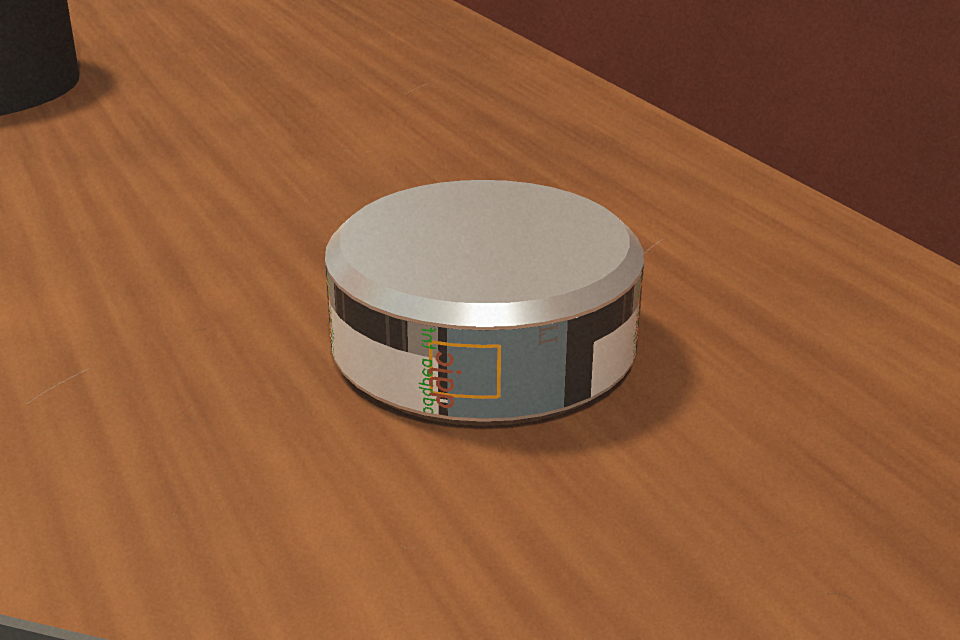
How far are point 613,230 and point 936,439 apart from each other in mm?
97

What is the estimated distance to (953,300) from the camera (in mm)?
358

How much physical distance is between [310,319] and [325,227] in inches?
2.54

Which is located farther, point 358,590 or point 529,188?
point 529,188

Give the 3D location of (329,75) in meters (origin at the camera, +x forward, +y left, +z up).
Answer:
(0.551, 0.070, 0.114)

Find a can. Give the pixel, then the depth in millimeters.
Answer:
[484, 301], 283 millimeters

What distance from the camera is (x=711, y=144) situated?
47.4cm

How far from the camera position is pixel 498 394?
0.290 meters

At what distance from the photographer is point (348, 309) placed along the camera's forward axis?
0.298m

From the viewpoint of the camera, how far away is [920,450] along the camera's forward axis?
0.951 feet

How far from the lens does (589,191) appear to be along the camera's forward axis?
43.1cm

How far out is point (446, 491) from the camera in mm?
275

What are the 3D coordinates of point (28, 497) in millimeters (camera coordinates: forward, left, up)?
(273, 104, -41)

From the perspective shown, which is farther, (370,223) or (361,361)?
(370,223)

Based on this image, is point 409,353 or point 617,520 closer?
point 617,520

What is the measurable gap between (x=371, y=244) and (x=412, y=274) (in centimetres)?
2.1

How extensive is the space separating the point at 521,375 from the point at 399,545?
54 mm

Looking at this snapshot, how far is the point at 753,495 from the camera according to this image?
0.899ft
